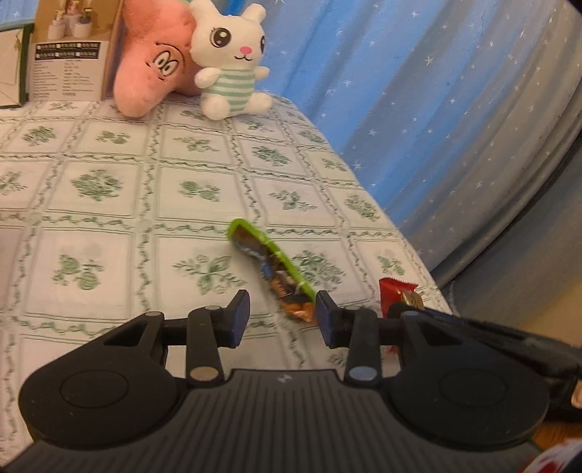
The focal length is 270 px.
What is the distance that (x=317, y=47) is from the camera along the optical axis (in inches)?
20.82

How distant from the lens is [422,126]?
64.3 centimetres

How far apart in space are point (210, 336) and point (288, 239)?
18.0cm

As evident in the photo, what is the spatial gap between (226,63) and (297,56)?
0.28m

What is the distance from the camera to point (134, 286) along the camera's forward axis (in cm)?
16.3

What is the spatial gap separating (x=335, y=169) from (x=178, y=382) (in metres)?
0.37

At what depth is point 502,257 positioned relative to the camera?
0.82 meters

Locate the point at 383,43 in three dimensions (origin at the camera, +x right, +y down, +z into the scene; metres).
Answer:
(0.247, -0.460, 0.522)

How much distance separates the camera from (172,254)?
193 millimetres

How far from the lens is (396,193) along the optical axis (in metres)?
0.92

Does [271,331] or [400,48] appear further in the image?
[400,48]

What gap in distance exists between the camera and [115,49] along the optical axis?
0.26 meters

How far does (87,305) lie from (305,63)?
25.01 inches

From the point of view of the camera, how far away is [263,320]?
188 millimetres

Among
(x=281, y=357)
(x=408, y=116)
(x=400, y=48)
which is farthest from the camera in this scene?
(x=408, y=116)

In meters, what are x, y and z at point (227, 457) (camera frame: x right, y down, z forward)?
(-0.010, 0.041, 0.035)

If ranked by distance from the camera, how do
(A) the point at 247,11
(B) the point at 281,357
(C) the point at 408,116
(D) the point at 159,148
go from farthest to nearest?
(C) the point at 408,116
(A) the point at 247,11
(D) the point at 159,148
(B) the point at 281,357

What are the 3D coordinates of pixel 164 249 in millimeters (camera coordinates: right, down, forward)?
(-90, 15, 193)

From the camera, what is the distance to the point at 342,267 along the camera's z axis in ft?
0.85

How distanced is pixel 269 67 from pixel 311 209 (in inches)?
15.90

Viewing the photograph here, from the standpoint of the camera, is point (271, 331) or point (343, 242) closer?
point (271, 331)

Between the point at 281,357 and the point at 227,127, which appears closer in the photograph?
the point at 281,357

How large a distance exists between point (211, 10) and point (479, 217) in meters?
1.04
